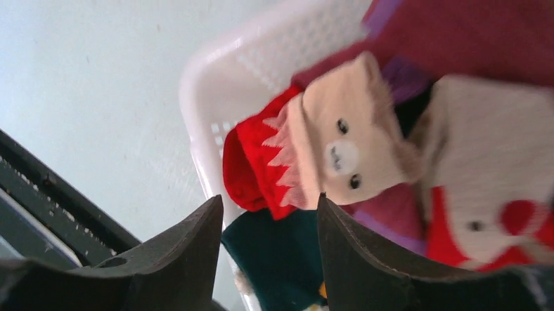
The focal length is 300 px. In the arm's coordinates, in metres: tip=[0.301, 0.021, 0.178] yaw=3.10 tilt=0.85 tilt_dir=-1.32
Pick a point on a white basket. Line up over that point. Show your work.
White basket: pixel (242, 68)
Spot straight below the gripper: (293, 188)
Error right in the picture ≈ -0.049 m
Error up in the picture ≈ 0.086 m
Picture right, in the arm's axes = (cos(yaw), sin(yaw)) = (cos(3.10), sin(3.10)) = (-0.999, 0.042)
Picture up, in the arm's axes = (-sin(yaw), cos(yaw)) = (-0.042, -0.999)
Move = error right × picture right + error up × picture up = -0.049 × (-0.999, 0.042) + 0.086 × (-0.042, -0.999) = (0.045, -0.088) m
Goal = tip + move = (0.301, 0.021) + (0.045, -0.088) = (0.346, -0.067) m
Length of the move = √(0.045² + (-0.088)²) = 0.099 m
Lined up before moving (within 0.02 m)? 0.099 ≥ 0.02, so no
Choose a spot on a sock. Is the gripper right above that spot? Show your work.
Sock: pixel (494, 149)
Spot straight below the gripper: (293, 188)
Error right in the picture ≈ 0.106 m
Error up in the picture ≈ 0.025 m
Picture right, in the arm's axes = (cos(yaw), sin(yaw)) = (cos(3.10), sin(3.10)) = (-0.999, 0.042)
Picture up, in the arm's axes = (-sin(yaw), cos(yaw)) = (-0.042, -0.999)
Move = error right × picture right + error up × picture up = 0.106 × (-0.999, 0.042) + 0.025 × (-0.042, -0.999) = (-0.107, -0.021) m
Goal = tip + move = (0.301, 0.021) + (-0.107, -0.021) = (0.194, 0.000) m
Length of the move = √((-0.107)² + (-0.021)²) = 0.109 m
Lined up (within 0.02 m)? 0.109 ≥ 0.02, so no
